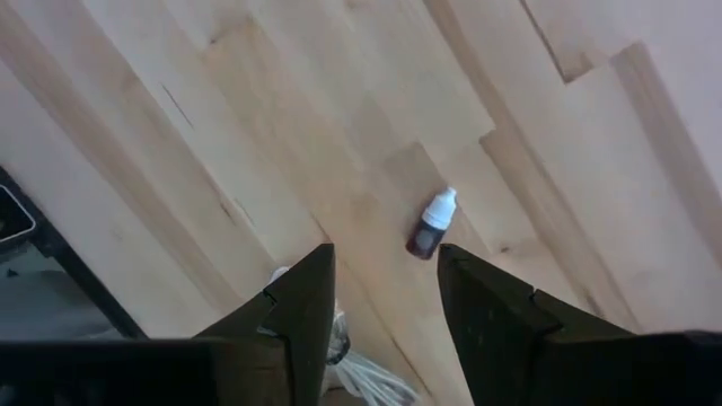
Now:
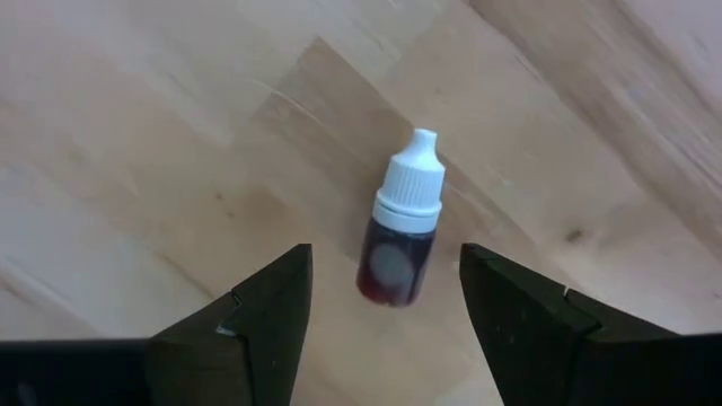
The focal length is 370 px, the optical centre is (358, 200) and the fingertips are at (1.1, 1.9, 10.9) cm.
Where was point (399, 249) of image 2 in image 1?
[430, 233]
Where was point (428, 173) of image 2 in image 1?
[449, 206]
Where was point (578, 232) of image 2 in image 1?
[506, 248]
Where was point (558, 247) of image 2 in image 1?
[498, 254]
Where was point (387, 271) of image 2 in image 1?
[422, 242]
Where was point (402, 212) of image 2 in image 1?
[435, 219]
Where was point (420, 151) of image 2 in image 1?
[448, 196]
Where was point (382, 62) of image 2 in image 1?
[441, 156]
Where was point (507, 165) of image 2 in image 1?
[481, 211]
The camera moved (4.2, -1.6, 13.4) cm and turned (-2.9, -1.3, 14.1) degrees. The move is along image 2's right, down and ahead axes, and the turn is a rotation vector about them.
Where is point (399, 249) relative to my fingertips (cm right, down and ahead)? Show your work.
Match in image 1: (430, 233)
Lens distortion: small
Without the rotation = (430, 233) rotated by (2.9, 1.3, -14.1) degrees = (442, 195)
Parallax in y = 195 - 249 = -54 px
Pixels from centre = 195 - 200 = -5 px
Depth = (focal length × move down - pixels from centre × move ahead) / parallax = (370 × (-1.6) - (-5) × 13.4) / (-54) = (-592 - (-67)) / (-54) = -525 / (-54) = 9.7 cm
Right of the camera = (x - centre x) × depth / focal length = (399 - 358) × 9.7 / 370 = 1.1 cm
Down from the camera = (y - centre y) × depth / focal length = (249 - 200) × 9.7 / 370 = 1.3 cm
From the fingertips = (right, down, depth) - fingertips = (1.1, 1.3, 9.7) - (1.1, 1.9, 10.9) = (0.0, -0.6, -1.2) cm
Between the fingers? yes
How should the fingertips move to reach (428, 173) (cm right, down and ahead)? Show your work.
Match in image 1: (449, 206)
Lens distortion: small
Without the rotation = (449, 206) rotated by (2.9, 1.3, -14.1) degrees = (454, 164)
Parallax in x = 454 - 428 = 26 px
Pixels from centre = 454 - 358 = 96 px
Depth = (focal length × move right - pixels from centre × move ahead) / parallax = (370 × 4.2 - 96 × 13.4) / 26 = (1554 - 1286.4) / 26 = 267.6 / 26 = 10.3 cm
Right of the camera = (x - centre x) × depth / focal length = (428 - 358) × 10.3 / 370 = 1.9 cm
Down from the camera = (y - centre y) × depth / focal length = (173 - 200) × 10.3 / 370 = -0.8 cm
From the fingertips = (right, down, depth) - fingertips = (1.9, -0.8, 10.3) - (1.1, 1.9, 10.9) = (0.8, -2.7, -0.6) cm
Between the fingers? no
